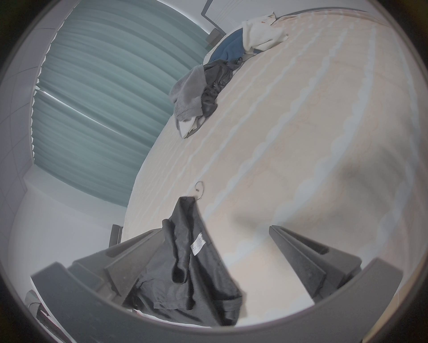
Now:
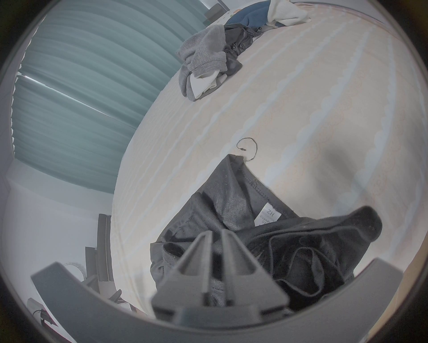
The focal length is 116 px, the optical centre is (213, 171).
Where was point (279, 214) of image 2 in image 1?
[204, 242]
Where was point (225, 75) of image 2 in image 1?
[203, 117]
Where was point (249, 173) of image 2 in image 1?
[196, 209]
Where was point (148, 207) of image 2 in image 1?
[147, 223]
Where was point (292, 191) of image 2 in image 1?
[214, 228]
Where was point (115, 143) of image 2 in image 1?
[130, 161]
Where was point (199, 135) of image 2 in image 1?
[179, 172]
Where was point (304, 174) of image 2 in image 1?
[223, 216]
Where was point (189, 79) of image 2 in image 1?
[179, 120]
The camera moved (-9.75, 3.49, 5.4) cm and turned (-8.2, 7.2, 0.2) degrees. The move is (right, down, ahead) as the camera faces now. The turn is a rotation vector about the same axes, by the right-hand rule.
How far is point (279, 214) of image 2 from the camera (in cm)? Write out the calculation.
In image 1: (204, 242)
Lens distortion: too large to triangulate
Depth ≈ 10.4 cm
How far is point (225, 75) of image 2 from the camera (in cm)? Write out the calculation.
In image 1: (203, 117)
Lens distortion: too large to triangulate
Depth ≈ 23.0 cm
